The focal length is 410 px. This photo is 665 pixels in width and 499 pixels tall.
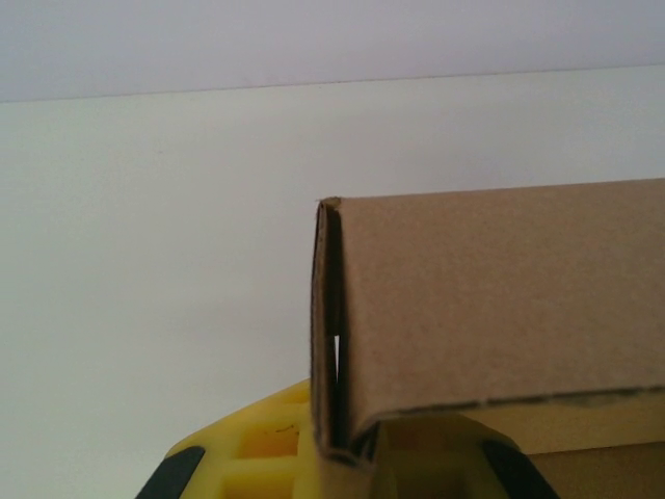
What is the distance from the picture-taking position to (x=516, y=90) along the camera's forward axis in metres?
0.457

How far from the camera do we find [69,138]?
0.428m

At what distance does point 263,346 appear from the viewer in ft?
1.077

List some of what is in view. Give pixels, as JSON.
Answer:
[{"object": "paper box", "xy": [499, 303]}]

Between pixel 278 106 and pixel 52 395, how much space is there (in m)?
0.342

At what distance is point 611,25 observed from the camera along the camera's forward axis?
459mm

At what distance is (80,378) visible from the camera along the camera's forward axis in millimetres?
317

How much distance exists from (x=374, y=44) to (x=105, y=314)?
0.401m

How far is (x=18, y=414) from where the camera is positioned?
30.5 cm

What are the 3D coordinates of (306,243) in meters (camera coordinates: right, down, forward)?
(-0.021, -0.005, 0.370)

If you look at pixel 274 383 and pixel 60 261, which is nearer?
pixel 274 383

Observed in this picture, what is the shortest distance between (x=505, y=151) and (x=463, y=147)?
0.140ft

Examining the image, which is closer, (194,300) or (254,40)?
(194,300)

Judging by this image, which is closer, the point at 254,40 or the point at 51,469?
the point at 51,469

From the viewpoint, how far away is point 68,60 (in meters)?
0.468

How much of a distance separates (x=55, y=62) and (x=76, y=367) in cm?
36.3

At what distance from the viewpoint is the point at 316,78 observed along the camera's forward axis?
489mm

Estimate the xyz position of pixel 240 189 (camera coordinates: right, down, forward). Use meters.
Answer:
(-0.086, -0.058, 0.397)
